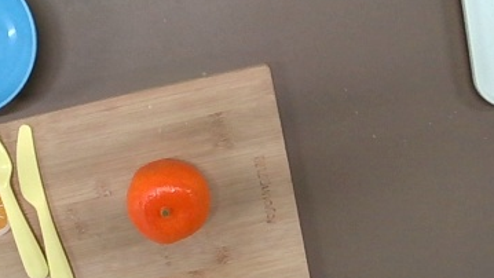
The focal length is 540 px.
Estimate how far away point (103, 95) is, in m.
0.51
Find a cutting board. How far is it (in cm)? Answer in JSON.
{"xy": [244, 263], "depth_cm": 52.6}
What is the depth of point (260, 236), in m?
0.52
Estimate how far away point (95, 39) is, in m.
0.50
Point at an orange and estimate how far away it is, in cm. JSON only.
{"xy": [167, 197], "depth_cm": 45.5}
